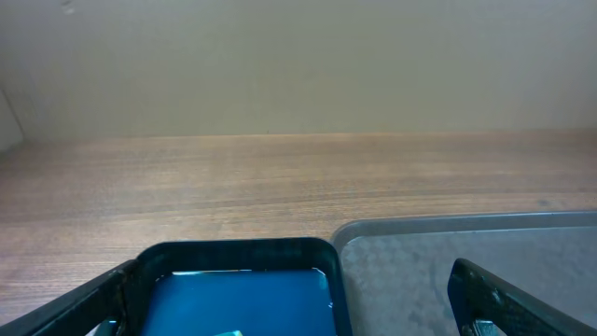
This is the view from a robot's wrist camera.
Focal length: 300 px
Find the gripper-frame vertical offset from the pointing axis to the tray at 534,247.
15.3 cm down
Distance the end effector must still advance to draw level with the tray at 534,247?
19.0 cm
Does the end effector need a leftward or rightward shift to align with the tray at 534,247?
right
